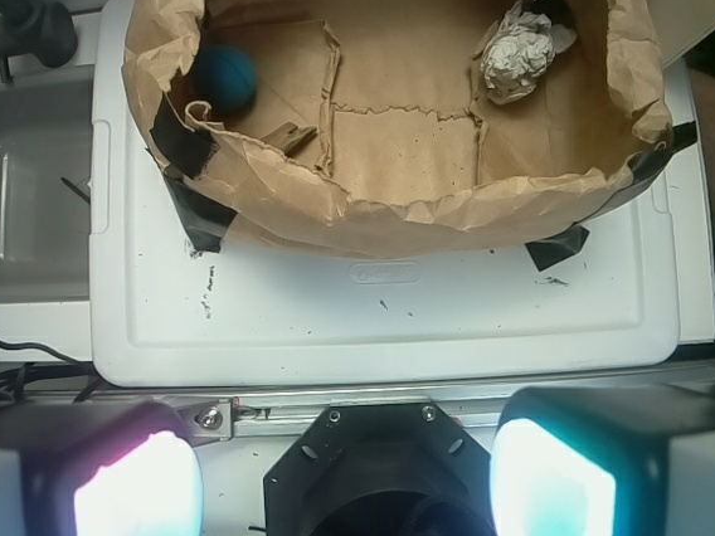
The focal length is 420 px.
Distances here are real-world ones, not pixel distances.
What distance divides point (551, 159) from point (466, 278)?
0.102m

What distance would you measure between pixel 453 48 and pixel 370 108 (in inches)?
2.94

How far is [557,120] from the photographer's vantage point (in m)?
0.288

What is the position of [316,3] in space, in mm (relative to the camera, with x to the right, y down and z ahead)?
(-28, -185, 285)

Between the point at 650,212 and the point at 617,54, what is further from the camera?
the point at 650,212

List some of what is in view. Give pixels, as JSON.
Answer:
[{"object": "grey sink-like tray", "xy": [11, 200]}, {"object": "white plastic lid", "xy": [388, 315]}]

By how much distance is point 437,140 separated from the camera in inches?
11.47

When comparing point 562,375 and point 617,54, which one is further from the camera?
point 562,375

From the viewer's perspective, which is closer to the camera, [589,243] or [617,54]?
[617,54]

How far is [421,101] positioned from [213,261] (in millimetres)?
181

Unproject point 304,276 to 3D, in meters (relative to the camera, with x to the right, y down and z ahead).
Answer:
(-0.035, 0.005, 0.276)

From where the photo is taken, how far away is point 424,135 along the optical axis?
29.1cm

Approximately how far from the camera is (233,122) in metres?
0.279

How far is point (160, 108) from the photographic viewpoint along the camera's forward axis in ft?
0.527

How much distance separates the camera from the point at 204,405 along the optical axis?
263mm

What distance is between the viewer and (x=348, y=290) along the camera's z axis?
27.6cm

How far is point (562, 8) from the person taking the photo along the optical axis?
25.4 centimetres

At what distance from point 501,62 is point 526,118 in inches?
2.05
